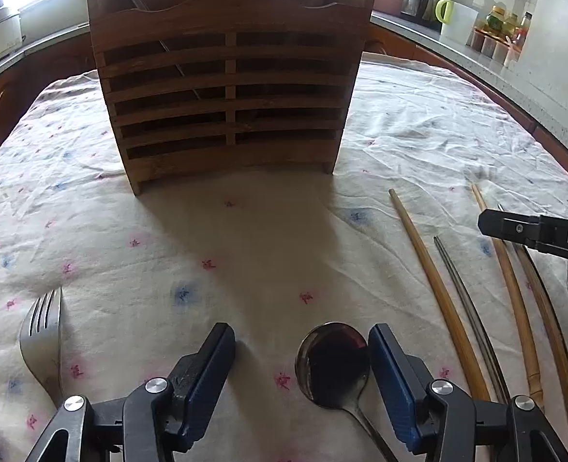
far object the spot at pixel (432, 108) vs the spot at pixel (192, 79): The spot at pixel (432, 108).
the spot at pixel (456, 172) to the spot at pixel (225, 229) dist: 20.2cm.
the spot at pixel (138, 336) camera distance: 11.6cm.
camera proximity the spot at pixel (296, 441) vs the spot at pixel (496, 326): The spot at pixel (296, 441).
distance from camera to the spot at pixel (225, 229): 16.2cm.
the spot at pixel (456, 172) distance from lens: 22.9cm.
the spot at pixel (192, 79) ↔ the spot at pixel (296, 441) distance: 17.3cm.
